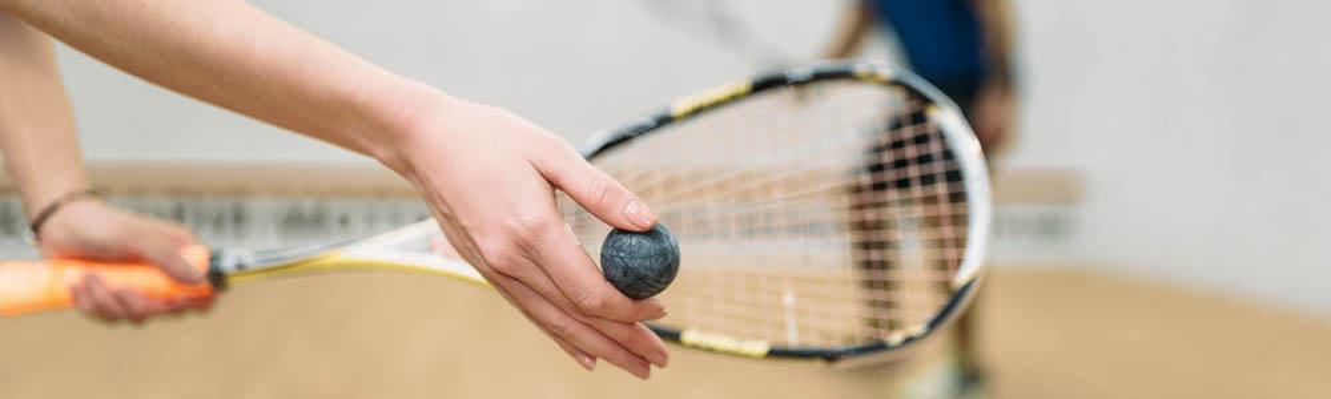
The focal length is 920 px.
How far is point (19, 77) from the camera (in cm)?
69.4
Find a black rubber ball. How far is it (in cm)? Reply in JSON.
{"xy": [640, 261], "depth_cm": 47.1}
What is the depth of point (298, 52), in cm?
45.8
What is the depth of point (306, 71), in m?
0.457
